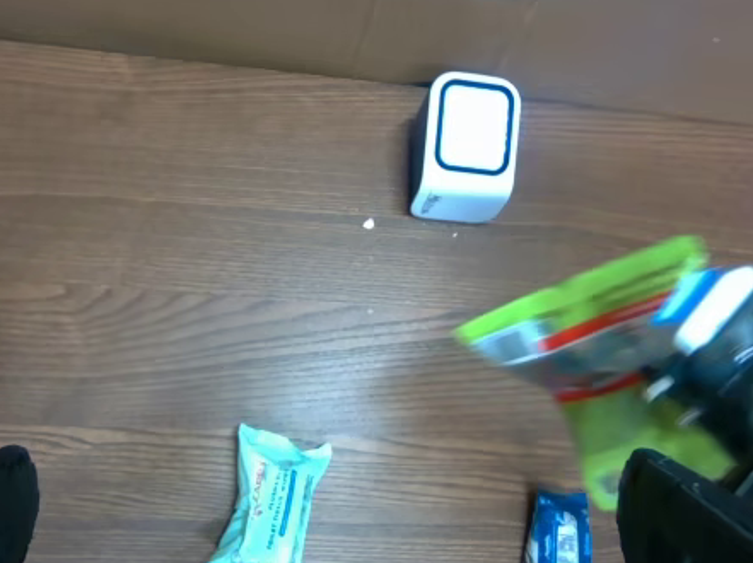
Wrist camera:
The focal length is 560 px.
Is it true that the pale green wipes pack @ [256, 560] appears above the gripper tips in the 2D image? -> No.
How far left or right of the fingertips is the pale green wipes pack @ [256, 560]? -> 0.048 meters left.
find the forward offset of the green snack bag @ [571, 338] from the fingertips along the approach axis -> 0.210 meters.
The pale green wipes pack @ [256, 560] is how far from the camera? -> 0.418 meters.
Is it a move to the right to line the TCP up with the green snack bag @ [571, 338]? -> Yes.
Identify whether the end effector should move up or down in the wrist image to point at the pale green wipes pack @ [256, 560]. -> Down.
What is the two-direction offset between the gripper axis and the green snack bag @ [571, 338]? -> 0.148 meters right / 0.102 meters down.
